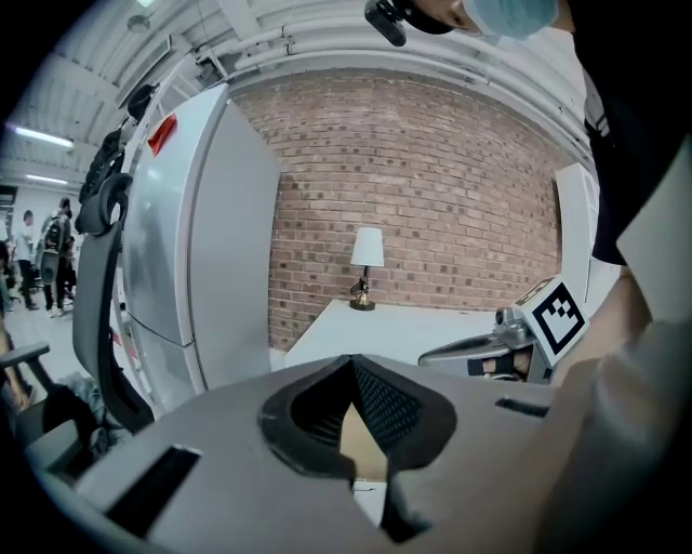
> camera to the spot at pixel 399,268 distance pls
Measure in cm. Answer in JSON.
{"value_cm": 88.6}
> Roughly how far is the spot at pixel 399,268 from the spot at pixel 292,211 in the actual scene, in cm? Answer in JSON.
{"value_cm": 70.2}
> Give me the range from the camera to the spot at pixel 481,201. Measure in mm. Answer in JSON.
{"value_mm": 811}
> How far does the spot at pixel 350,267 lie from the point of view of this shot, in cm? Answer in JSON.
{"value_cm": 90.3}
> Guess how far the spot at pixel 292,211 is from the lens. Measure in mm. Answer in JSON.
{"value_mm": 894}
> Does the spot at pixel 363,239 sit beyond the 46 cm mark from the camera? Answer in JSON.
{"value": true}
